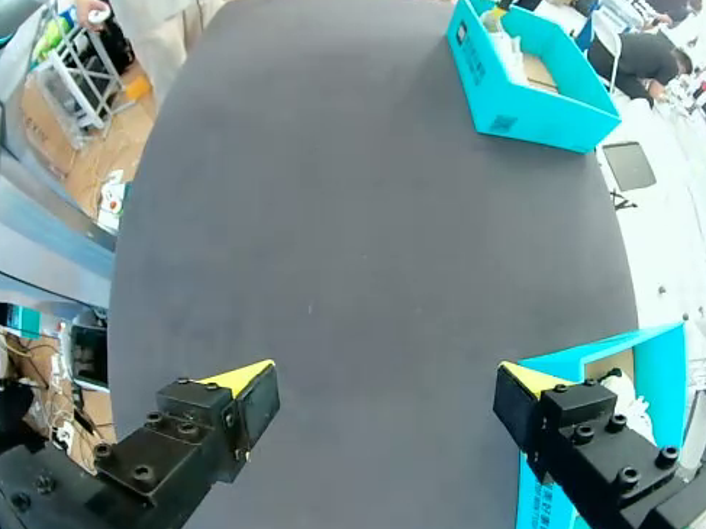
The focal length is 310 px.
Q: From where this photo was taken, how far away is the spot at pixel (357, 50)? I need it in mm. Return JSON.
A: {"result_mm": 551}
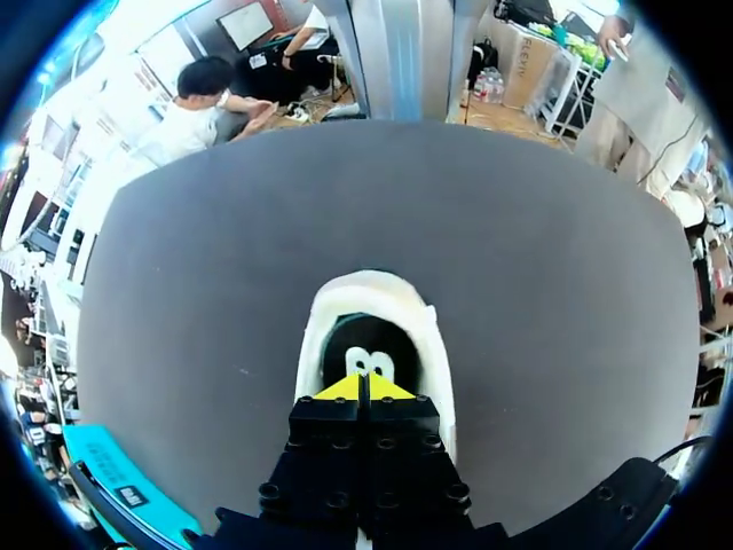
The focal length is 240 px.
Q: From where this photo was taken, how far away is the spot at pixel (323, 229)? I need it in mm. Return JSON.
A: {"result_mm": 250}
